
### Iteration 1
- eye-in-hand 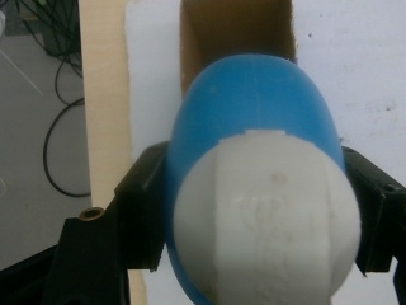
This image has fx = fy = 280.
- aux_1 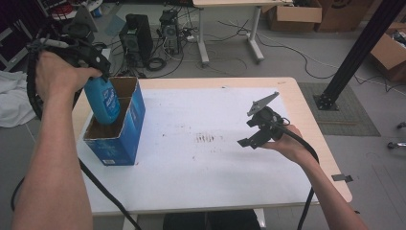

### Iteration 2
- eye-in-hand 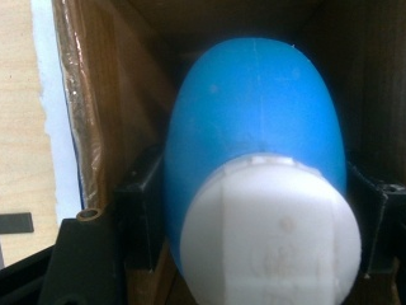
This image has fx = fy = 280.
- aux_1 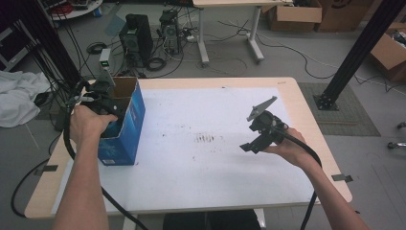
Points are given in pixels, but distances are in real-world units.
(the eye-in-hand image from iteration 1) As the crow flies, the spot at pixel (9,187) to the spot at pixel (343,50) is 4.7 feet.
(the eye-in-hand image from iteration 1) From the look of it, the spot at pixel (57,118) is 4.1 feet from the camera.
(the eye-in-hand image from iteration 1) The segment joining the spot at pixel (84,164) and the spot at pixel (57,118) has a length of 0.8 feet.
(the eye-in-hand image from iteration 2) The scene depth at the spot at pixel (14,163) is 0.9 feet.
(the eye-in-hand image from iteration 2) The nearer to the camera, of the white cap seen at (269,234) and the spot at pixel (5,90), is the white cap seen at (269,234).
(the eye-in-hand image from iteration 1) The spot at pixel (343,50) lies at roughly 1.2 feet from the camera.
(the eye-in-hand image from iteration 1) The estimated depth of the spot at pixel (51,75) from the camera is 4.2 feet.
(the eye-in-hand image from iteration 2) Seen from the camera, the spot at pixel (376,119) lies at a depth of 0.3 feet.
